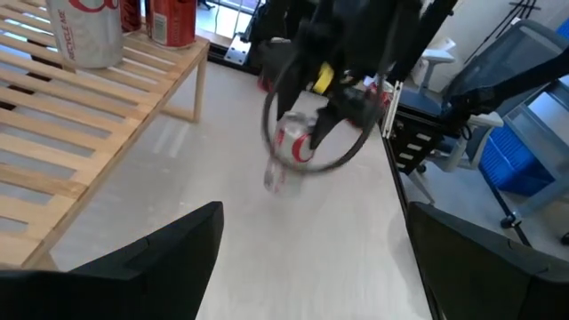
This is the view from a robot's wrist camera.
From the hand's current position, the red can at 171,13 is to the left.
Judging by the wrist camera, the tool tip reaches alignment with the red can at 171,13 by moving up.
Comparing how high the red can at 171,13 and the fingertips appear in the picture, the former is higher.
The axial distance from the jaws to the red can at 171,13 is 33.0cm.
